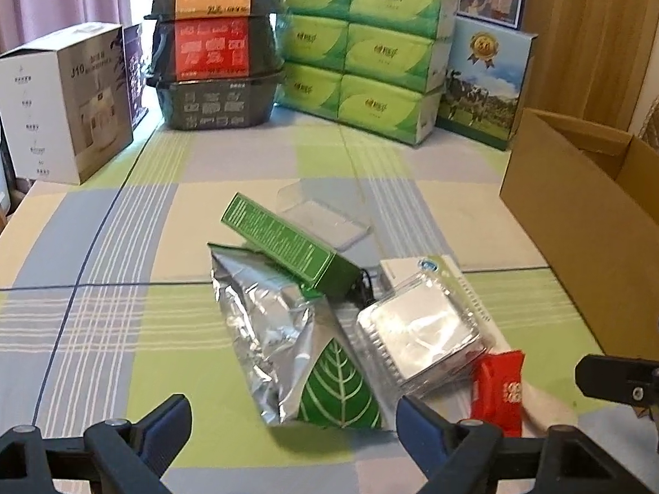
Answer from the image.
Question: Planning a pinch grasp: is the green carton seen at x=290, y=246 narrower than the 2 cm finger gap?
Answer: nope

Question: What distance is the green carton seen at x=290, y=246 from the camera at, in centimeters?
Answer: 31.9 cm

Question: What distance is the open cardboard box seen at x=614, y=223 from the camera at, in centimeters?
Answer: 28.5 cm

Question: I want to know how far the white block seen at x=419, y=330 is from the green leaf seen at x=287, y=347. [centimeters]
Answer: 8.6 cm

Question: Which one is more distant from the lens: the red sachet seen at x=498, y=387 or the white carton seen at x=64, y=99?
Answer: the white carton

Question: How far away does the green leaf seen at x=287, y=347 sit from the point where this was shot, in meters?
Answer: 0.262 m

